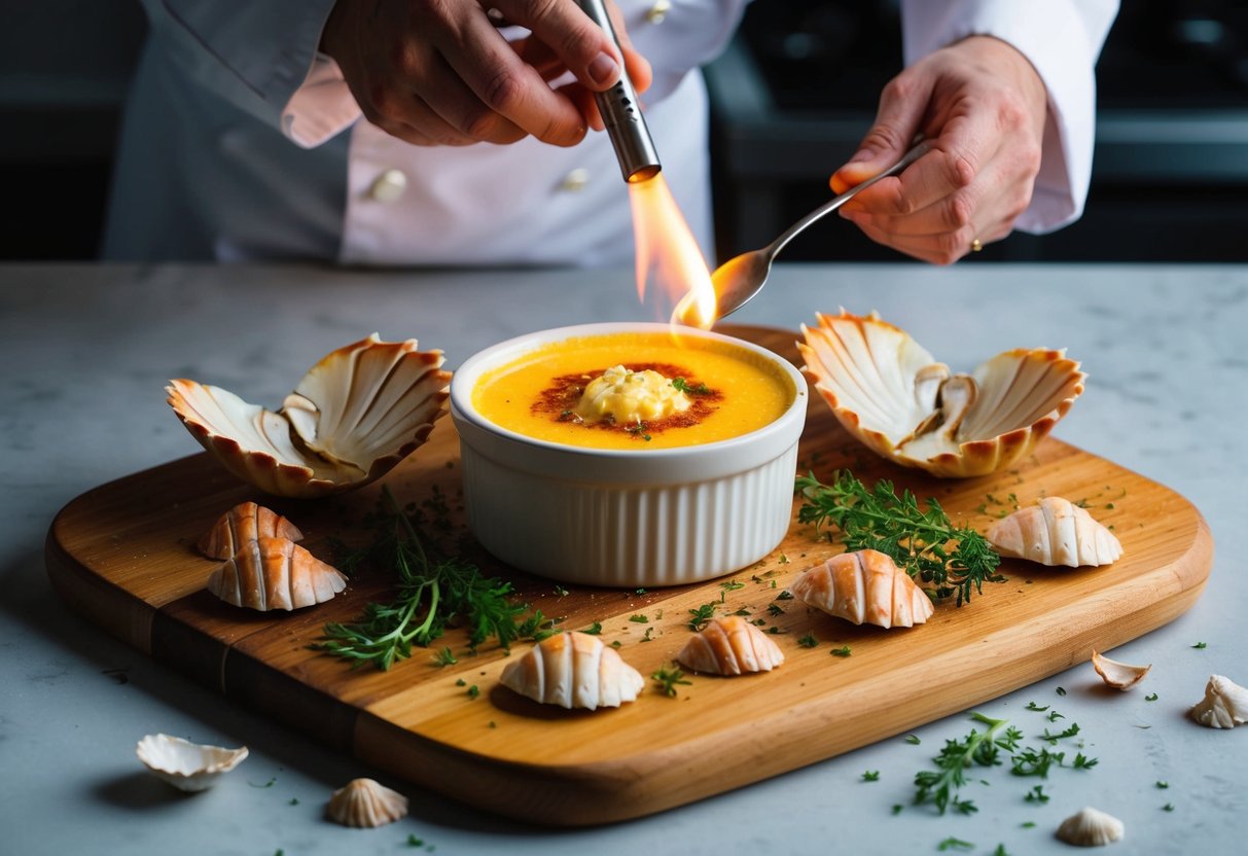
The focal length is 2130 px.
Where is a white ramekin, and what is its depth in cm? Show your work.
Position in the image: (626, 488)
Opposite edges: (463, 475), (790, 500)
Size in the image = sqrt((790 - 463)**2 + (500 - 475)**2) = 328 px
Actual size ~ 9.7 cm
Distance from the camera = focal length * actual size / size in the image = 2130 * 9.7 / 328 = 63.0 cm
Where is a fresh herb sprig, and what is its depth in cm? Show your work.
Position in the image: (422, 599)
Opposite edges: (324, 627), (539, 614)
Size in the image = sqrt((539 - 324)**2 + (627 - 614)**2) = 215 px
Actual size ~ 6.1 cm
Distance from the camera = focal length * actual size / size in the image = 2130 * 6.1 / 215 = 60.4 cm
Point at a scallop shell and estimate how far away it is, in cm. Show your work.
Position in the image: (324, 421)
Opposite edges: (203, 443), (447, 393)
Size in the image = sqrt((447 - 203)**2 + (443 - 393)**2) = 249 px
Actual size ~ 8.1 cm
Distance from the camera = focal length * actual size / size in the image = 2130 * 8.1 / 249 = 69.3 cm
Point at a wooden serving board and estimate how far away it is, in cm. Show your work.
Position in the image: (657, 730)
Opposite edges: (90, 616), (1200, 591)
Size in the image = sqrt((1200 - 90)**2 + (616 - 591)**2) = 1110 px
Actual size ~ 31.1 cm
Distance from the camera = focal length * actual size / size in the image = 2130 * 31.1 / 1110 = 59.7 cm
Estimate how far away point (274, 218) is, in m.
0.918
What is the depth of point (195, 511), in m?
0.679
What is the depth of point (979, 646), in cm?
59.3
